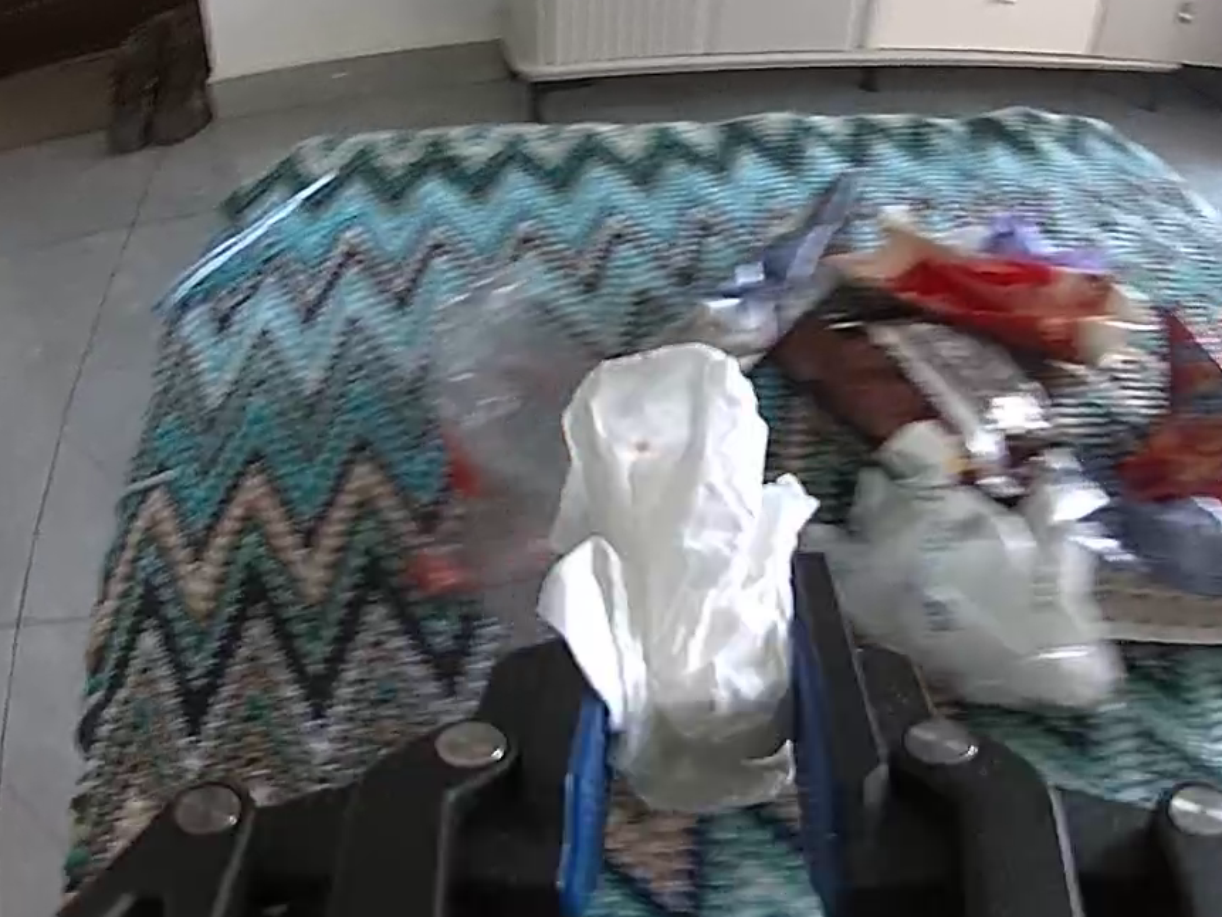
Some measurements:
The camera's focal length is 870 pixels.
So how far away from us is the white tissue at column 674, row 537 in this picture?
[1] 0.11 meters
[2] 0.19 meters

1

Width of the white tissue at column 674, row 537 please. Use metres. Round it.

0.03 meters.

